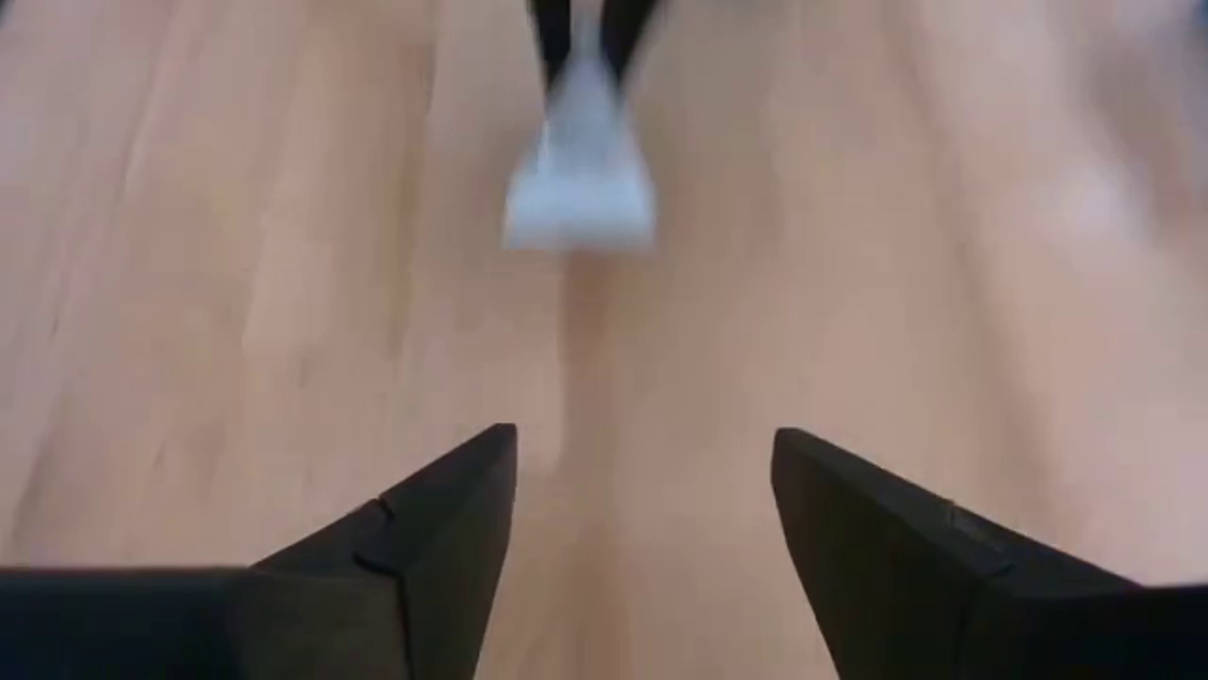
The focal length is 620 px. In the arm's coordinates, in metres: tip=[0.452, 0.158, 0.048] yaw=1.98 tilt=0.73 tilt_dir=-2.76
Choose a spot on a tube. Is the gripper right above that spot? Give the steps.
Tube: pixel (580, 180)
Going straight down, the gripper lands at: (633, 491)
Error right in the picture ≈ -0.015 m
Error up in the picture ≈ 0.073 m
Picture right, in the arm's axes = (cos(yaw), sin(yaw)) = (cos(1.98), sin(1.98)) = (-0.398, 0.917)
Picture up, in the arm's axes = (-sin(yaw), cos(yaw)) = (-0.917, -0.398)
Move = error right × picture right + error up × picture up = -0.015 × (-0.398, 0.917) + 0.073 × (-0.917, -0.398) = (-0.061, -0.043) m
New position = tip + move = (0.452, 0.158) + (-0.061, -0.043) = (0.391, 0.115) m
Length of the move = √((-0.061)² + (-0.043)²) = 0.075 m
Lined up (within 0.02 m)? 0.075 ≥ 0.02, so no
